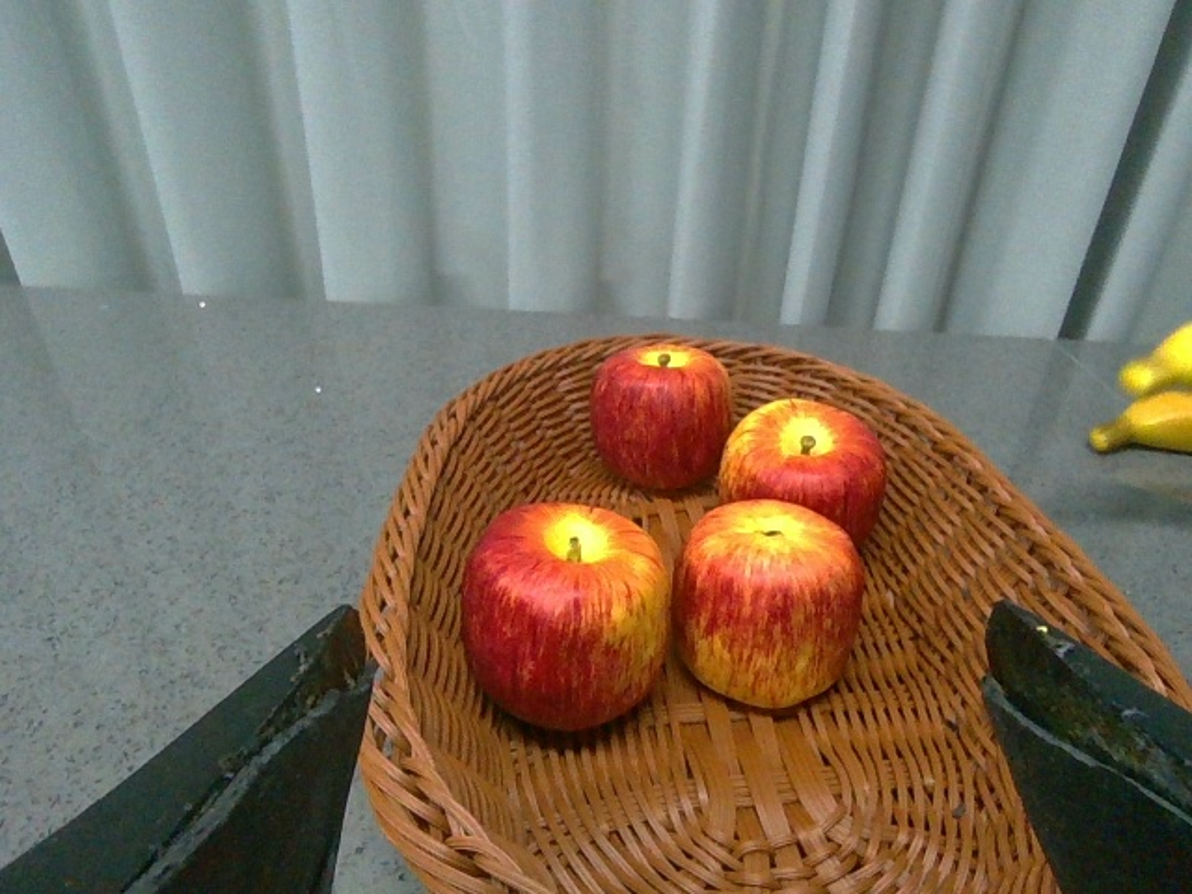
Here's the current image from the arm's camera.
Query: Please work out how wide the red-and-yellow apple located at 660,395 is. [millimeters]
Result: Somewhere near 67 mm.
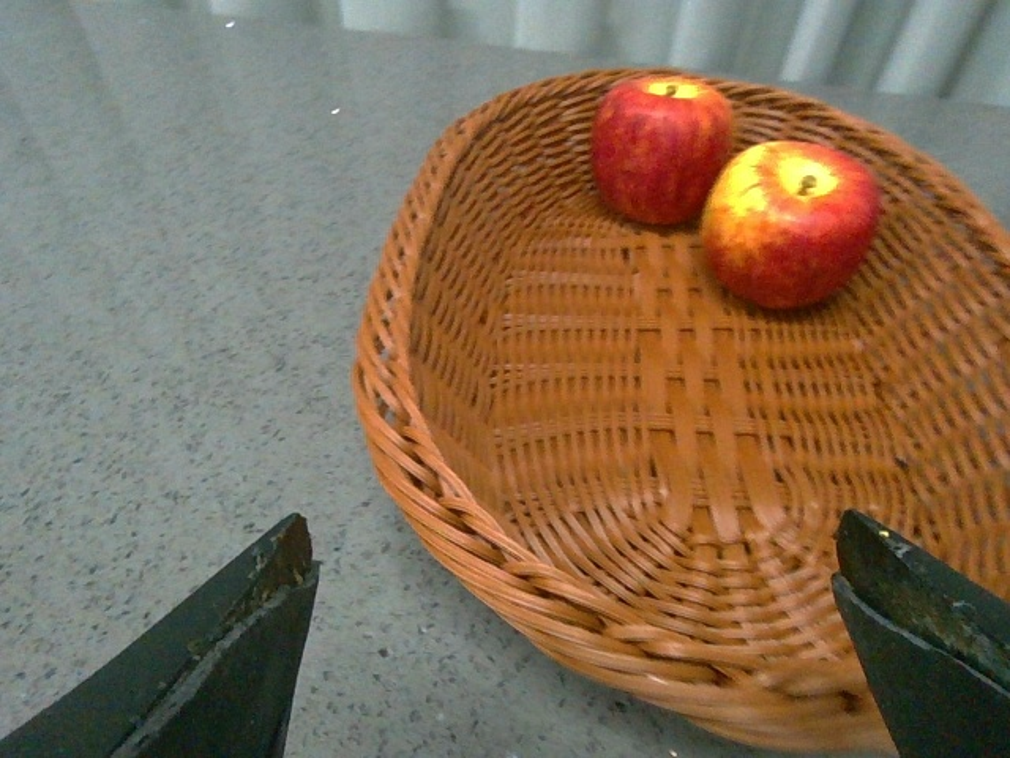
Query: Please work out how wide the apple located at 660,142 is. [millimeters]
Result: Somewhere near 66 mm.
